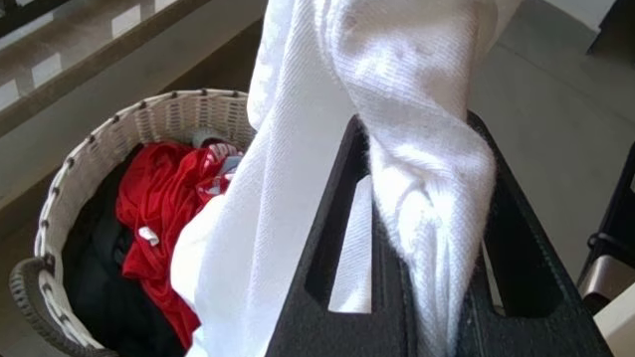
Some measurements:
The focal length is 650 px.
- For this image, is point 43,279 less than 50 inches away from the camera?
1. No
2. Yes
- 2
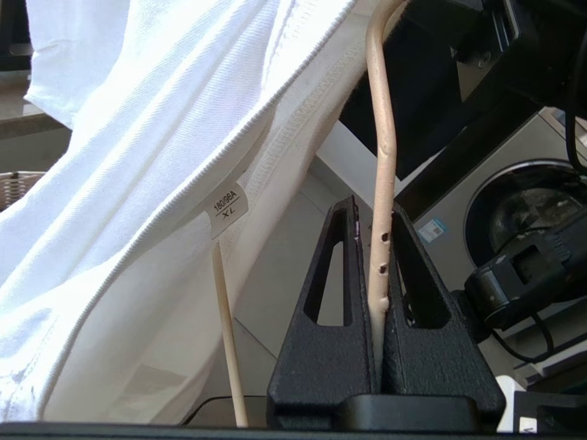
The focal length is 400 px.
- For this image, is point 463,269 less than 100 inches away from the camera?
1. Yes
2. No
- 1
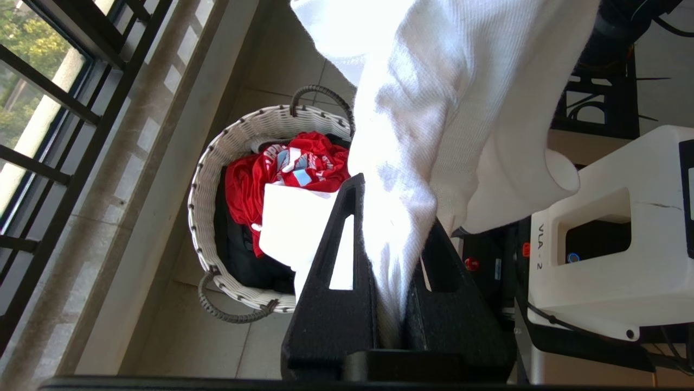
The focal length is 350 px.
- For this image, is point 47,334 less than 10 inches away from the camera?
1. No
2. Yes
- 1
